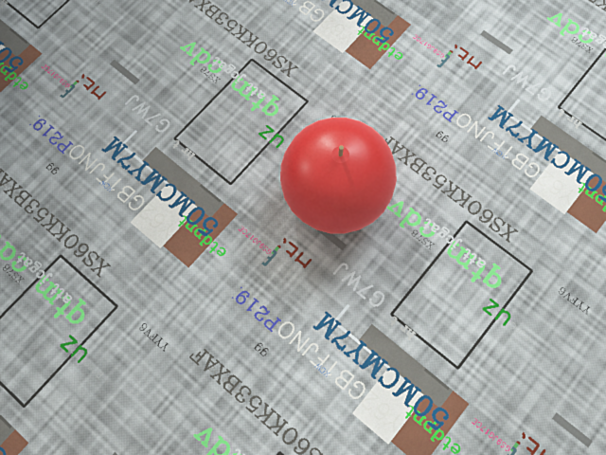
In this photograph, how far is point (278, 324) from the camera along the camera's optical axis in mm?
417

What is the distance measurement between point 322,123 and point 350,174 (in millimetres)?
40

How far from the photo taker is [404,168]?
0.448 meters

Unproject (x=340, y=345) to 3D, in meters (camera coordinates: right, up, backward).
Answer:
(0.023, -0.074, -0.413)

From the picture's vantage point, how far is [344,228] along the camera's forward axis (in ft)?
1.300

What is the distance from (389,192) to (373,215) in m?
0.017

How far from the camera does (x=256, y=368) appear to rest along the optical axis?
0.410 metres

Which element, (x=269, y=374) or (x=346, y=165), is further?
(x=269, y=374)

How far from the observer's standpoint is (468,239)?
433 millimetres

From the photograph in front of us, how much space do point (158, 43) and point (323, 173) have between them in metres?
0.184

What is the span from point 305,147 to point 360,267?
0.299 ft

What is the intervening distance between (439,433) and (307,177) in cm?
17.3

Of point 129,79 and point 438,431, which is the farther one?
point 129,79

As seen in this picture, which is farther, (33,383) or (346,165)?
(33,383)

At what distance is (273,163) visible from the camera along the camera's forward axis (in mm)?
449

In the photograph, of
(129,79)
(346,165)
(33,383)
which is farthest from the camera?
(129,79)

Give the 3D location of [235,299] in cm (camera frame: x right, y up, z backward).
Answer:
(-4.3, -4.6, -42.2)

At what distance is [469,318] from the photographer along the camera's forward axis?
1.370 feet

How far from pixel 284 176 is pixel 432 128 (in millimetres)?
123

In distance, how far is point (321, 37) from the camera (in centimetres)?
47.8

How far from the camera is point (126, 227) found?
437 millimetres

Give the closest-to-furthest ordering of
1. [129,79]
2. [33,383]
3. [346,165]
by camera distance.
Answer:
[346,165], [33,383], [129,79]

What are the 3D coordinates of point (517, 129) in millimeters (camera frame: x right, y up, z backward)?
(148, 68, -455)
